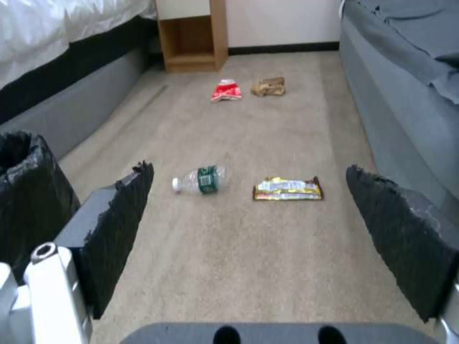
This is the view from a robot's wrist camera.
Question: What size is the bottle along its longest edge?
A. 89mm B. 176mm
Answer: B. 176mm

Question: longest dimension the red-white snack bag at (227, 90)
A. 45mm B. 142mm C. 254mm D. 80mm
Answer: B. 142mm

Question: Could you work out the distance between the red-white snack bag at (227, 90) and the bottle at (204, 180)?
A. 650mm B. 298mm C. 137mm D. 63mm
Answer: A. 650mm

